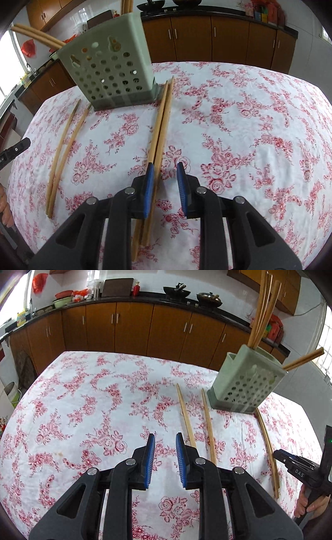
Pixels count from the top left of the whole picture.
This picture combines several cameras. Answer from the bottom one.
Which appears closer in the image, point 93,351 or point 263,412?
point 263,412

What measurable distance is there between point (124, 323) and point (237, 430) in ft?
4.388

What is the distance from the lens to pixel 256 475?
0.158 m

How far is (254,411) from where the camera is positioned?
275mm

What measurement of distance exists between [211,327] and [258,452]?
4.221ft

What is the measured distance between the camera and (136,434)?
17.9 centimetres

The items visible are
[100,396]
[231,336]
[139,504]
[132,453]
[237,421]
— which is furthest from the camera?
[231,336]

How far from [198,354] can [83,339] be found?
135.5 cm

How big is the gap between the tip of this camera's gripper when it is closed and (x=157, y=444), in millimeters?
51

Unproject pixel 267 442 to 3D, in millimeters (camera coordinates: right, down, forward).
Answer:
(226, 83, 206)

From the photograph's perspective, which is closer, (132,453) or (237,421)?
(132,453)

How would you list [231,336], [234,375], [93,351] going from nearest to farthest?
[234,375]
[231,336]
[93,351]

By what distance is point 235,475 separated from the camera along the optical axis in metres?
0.060

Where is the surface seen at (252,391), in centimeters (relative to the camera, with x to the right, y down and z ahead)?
(17.0, -2.7, 21.0)

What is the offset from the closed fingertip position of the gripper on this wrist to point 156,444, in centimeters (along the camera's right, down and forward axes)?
(-1.3, 2.2, 4.4)

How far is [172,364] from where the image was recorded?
0.320 m

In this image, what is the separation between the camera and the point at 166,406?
0.744 ft

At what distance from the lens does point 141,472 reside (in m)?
0.071

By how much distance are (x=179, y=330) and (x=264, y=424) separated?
3.941ft

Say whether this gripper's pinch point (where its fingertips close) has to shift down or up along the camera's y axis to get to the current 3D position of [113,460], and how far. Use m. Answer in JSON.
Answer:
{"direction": "down", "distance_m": 0.037}

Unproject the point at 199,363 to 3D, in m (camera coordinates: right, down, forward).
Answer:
(0.399, -0.488, 1.422)

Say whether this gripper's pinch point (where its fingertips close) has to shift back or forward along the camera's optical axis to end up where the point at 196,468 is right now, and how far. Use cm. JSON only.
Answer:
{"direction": "back", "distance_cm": 5.6}

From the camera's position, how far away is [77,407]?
0.600ft

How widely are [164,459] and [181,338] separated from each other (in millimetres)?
1300

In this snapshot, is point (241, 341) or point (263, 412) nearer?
point (263, 412)

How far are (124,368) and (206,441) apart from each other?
0.739 ft

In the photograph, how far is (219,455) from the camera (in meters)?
0.179
